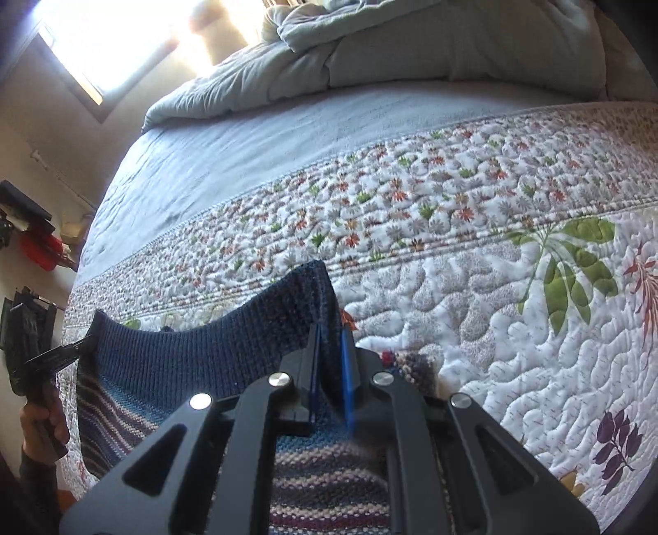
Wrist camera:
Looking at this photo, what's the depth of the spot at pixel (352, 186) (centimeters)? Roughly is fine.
25cm

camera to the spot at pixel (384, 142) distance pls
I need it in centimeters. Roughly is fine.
26cm

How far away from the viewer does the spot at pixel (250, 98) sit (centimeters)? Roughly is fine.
45cm

